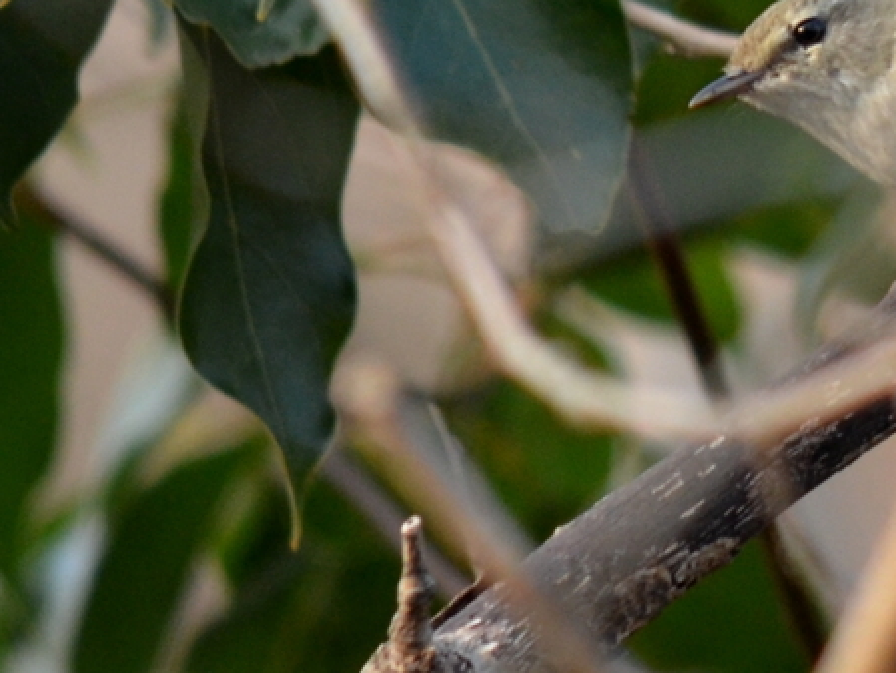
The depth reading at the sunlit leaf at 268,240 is 38.3 centimeters.
